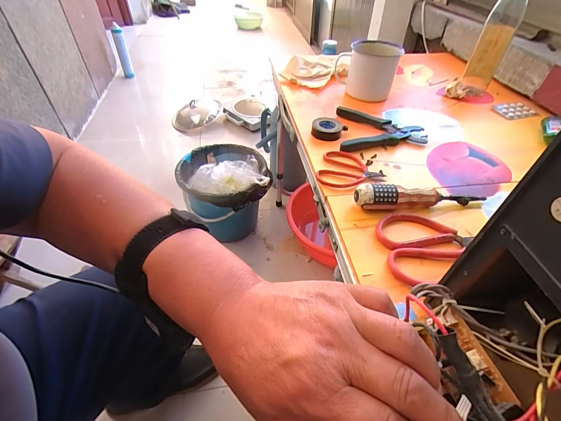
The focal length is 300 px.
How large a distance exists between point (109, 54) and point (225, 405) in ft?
7.413

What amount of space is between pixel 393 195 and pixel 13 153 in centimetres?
37.8

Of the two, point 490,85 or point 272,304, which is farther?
point 490,85

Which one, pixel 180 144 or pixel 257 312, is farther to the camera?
pixel 180 144

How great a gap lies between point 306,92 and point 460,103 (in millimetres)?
329

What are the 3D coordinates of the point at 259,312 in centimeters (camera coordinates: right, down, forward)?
(-1.4, 6.5, 19.3)

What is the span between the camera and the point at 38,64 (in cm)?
120.9

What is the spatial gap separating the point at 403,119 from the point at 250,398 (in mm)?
557

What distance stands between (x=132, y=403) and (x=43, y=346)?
1.102 ft

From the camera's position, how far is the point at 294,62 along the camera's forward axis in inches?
27.26

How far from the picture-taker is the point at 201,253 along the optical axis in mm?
225

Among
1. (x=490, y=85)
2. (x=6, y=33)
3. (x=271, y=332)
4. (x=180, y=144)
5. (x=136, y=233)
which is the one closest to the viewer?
(x=271, y=332)

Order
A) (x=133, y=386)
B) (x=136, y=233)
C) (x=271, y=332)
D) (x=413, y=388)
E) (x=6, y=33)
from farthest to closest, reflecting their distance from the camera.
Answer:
(x=6, y=33), (x=133, y=386), (x=136, y=233), (x=271, y=332), (x=413, y=388)

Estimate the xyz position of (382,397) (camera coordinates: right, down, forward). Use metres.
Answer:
(0.053, 0.097, 0.157)

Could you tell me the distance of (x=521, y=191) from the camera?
0.645ft

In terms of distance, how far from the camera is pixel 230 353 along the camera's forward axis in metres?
0.186

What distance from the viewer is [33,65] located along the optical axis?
1.189 metres

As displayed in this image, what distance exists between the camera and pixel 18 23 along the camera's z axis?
112.2cm

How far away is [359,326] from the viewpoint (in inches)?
6.83

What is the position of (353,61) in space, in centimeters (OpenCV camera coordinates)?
(14.5, -29.9, 60.2)

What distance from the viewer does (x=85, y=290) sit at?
0.373 metres

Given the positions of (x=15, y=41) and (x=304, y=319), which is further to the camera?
(x=15, y=41)

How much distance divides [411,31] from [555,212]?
3.168 feet
